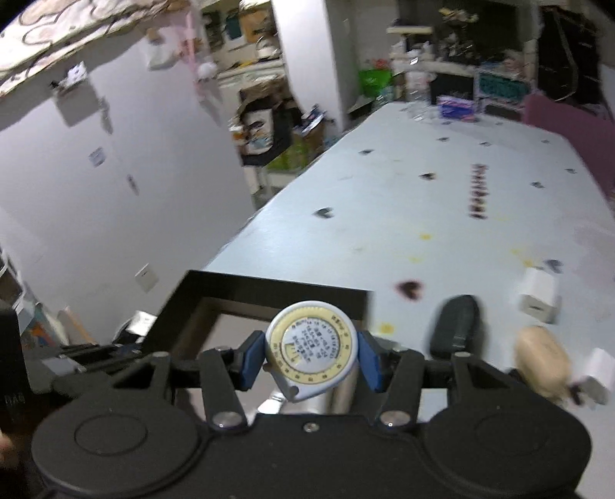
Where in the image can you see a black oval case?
(456,326)

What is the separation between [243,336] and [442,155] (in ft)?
1.80

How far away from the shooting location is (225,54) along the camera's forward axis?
2371mm

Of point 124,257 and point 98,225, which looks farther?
point 124,257

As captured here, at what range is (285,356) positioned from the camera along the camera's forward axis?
0.12m

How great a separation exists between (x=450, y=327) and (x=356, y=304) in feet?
0.30

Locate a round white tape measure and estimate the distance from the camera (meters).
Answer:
[311, 351], 0.124 meters

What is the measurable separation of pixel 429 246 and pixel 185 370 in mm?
346

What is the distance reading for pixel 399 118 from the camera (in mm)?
771

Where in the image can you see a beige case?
(541, 363)

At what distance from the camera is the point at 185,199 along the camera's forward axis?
1.13 m

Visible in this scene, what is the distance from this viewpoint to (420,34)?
136.3 cm

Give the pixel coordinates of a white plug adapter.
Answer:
(596, 370)

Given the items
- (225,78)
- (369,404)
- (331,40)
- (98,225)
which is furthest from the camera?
(225,78)

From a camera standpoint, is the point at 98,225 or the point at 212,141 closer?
the point at 98,225

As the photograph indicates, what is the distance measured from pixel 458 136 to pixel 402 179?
320mm

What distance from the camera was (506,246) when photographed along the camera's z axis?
337 millimetres

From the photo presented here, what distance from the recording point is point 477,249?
0.34 metres

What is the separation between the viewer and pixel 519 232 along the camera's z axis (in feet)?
1.15

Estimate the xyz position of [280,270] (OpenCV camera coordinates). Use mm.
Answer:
(-43, 6, 370)

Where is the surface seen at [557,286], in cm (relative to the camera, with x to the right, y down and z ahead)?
(31.8, 2.6, 27.2)

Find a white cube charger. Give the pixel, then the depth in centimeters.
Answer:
[537, 293], 24.5 centimeters
